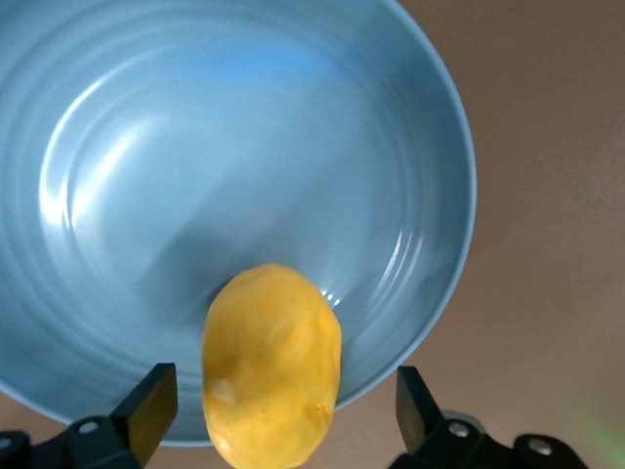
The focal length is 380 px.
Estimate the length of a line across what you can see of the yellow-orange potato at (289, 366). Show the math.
Real size ≈ 5.1 cm
Endpoints: (202, 366), (340, 366)
Size in pixels = 340 − 202 = 138 px
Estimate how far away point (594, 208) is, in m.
0.192
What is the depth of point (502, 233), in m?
0.187
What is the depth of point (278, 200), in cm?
15.6
